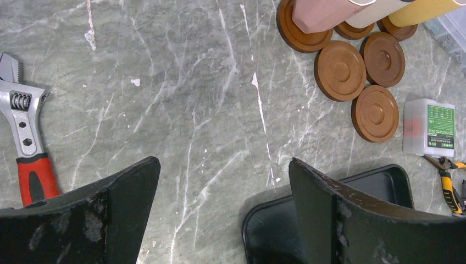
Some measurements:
What is the projected distance from the fingertips to the wrench near [23, 98] along the approach direction, in cm?
Answer: 12.1 centimetres.
Say whether the dark handle near [38, 181] is less than 51 centimetres from the pincer tips. (Y/N)
Answer: Y.
In the left-right direction, how far is the wrench near [23, 98] from the fingers, in cm?
Answer: Left: 23.9 centimetres.
